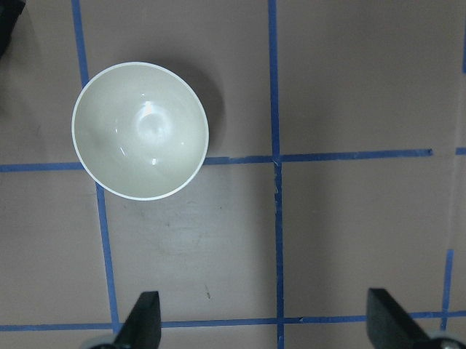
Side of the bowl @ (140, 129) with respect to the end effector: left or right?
From what I can see, left.
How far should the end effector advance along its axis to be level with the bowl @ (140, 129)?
Still 293 mm.
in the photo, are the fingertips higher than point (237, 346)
Yes.
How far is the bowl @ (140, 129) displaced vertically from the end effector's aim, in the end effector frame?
Target offset 86 mm up.
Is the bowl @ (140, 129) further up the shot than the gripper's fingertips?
Yes.
